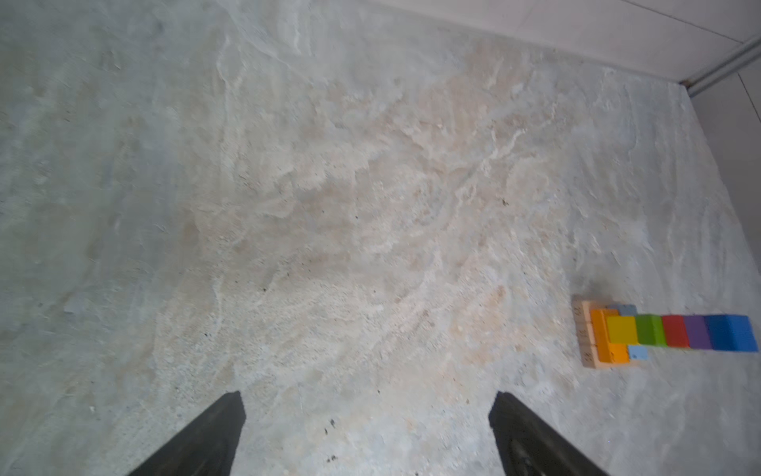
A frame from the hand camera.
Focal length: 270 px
Seen from the wrist camera, the wood block tower at <658, 331> is offset from the fingertips by 30.7 cm to the right.
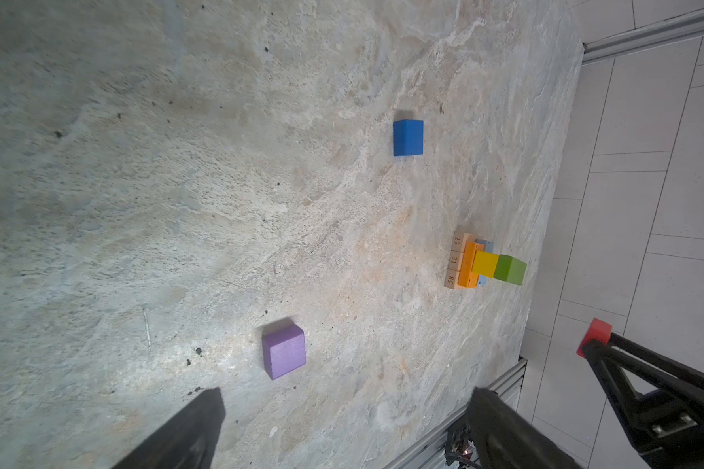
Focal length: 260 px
Seen from the wrist camera, the yellow bar is offset from the fingertips by 18.5 cm to the right.
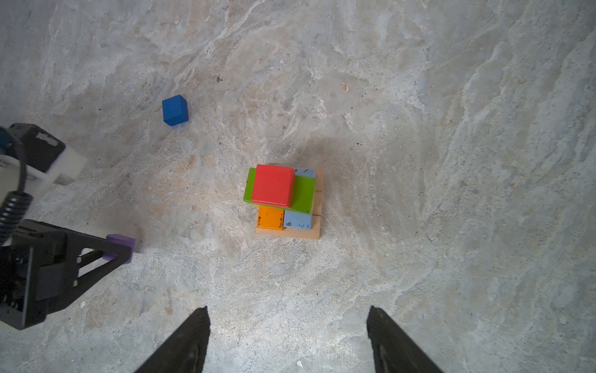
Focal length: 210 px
Seen from the wrist camera, the tower is offset from the fingertips by 0.1 cm to the left.
